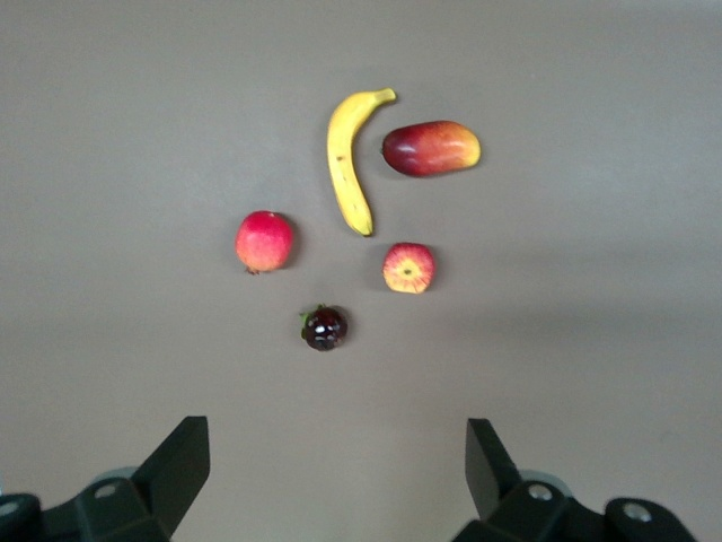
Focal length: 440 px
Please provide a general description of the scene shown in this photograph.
Several pieces of produce, including a yellow banana and various reddish and dark items, are spread out on a plain grey surface. Two black gripper fingers are visible at the lower left and lower right edges of the image.
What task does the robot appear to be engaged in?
The gripper appears to be positioned to pick up items from the surface, although it is not holding anything.
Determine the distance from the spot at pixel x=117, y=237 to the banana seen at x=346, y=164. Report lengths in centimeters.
36.3
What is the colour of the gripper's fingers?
The gripper's fingers are black.
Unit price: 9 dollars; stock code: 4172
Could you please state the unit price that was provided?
The unit price provided is 9 dollars.
